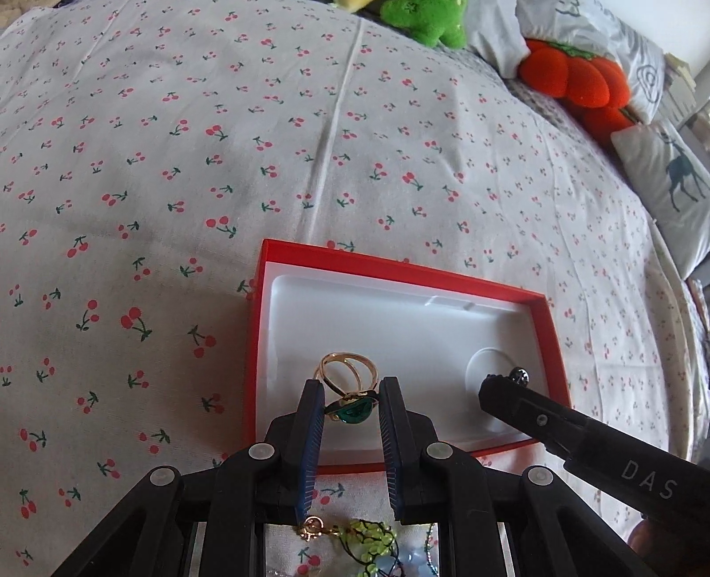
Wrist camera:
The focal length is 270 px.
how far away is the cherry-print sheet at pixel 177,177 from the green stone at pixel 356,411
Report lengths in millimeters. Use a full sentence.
The distance of the green stone at pixel 356,411 from the cherry-print sheet at pixel 177,177 is about 182 mm.
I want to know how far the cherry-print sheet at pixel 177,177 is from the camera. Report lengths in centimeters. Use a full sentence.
The cherry-print sheet at pixel 177,177 appears at a camera distance of 18.2 cm.
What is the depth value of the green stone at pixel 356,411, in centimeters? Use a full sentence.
Relative to the camera, the green stone at pixel 356,411 sits at a depth of 12.1 cm.
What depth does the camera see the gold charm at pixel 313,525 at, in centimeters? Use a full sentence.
The distance from the camera to the gold charm at pixel 313,525 is 13.4 cm.
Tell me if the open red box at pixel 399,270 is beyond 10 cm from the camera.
yep
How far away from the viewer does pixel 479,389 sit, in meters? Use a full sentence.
The range from the camera to pixel 479,389 is 0.152 m.
